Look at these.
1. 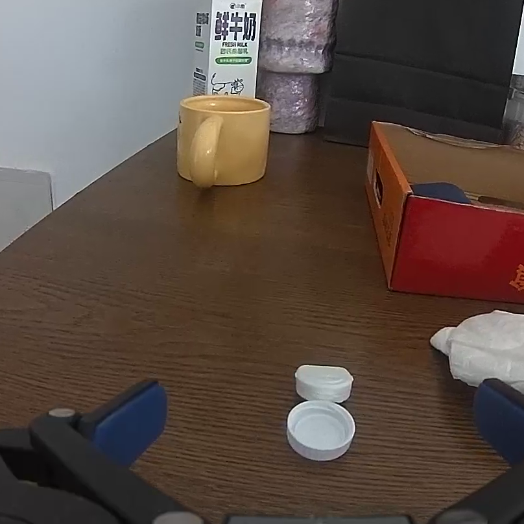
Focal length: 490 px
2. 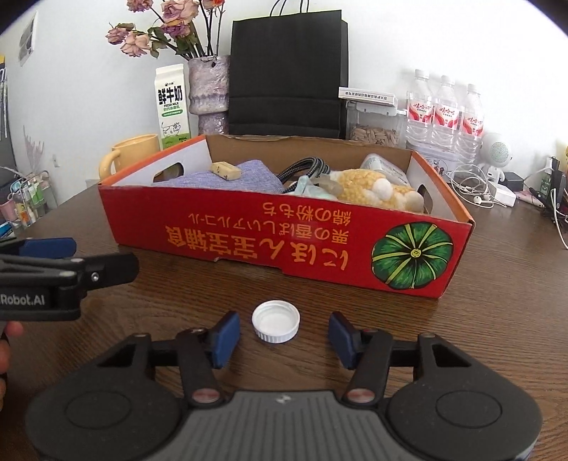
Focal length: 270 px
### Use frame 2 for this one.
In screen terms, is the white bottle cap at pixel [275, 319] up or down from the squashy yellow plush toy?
down

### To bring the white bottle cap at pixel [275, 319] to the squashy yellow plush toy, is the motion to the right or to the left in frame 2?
right

